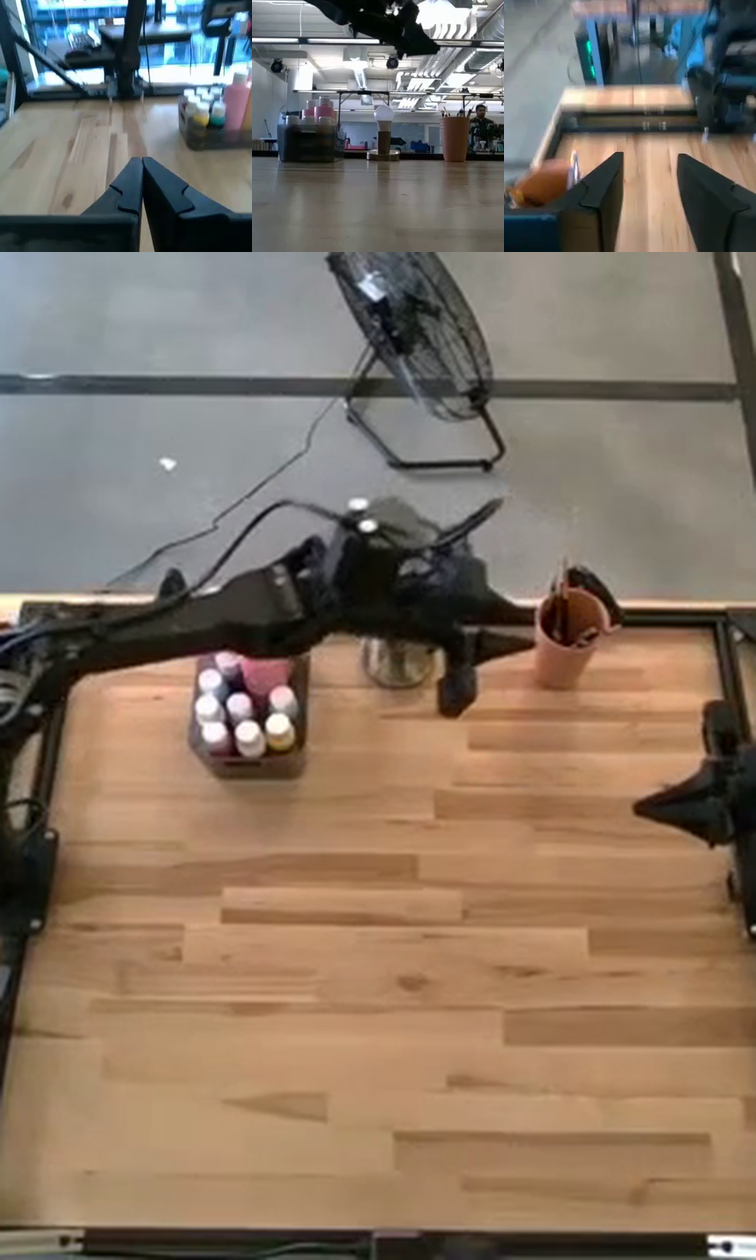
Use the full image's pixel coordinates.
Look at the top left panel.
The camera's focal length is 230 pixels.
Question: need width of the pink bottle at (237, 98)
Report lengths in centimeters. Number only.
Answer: 4.6

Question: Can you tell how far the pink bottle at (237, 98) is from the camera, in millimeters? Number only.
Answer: 475

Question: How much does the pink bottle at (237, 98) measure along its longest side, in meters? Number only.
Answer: 0.123

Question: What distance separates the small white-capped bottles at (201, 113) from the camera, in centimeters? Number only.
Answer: 48.2

